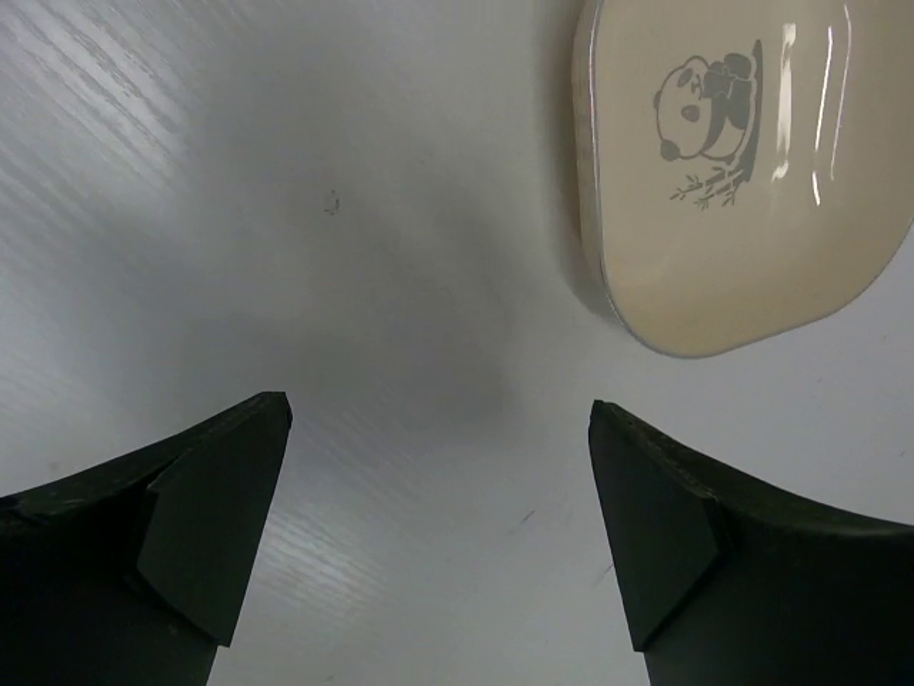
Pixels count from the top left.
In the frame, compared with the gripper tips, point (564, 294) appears higher.
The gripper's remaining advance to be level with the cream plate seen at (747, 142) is 4.5 in.
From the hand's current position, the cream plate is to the right.
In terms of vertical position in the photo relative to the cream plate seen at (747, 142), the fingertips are further down.
